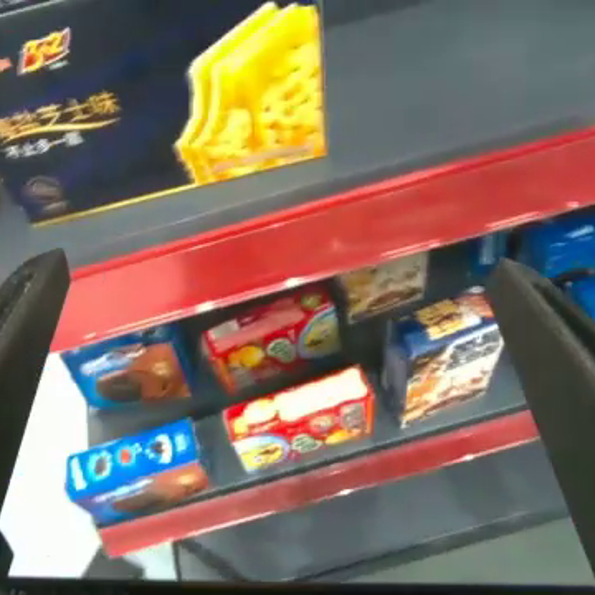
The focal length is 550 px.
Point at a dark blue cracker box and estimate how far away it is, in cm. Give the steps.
Location: (133, 473)
Endpoints: (69, 496), (199, 456)
Span in the image = √((199 - 69)² + (496 - 456)²) = 136 px
Real span ≈ 13.2 cm
Distance from the camera = focal length · real span / span in the image = 550 · 13.2 / 136 = 53.4 cm
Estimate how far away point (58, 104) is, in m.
0.231
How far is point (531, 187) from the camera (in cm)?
27.7
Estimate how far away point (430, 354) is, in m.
0.488
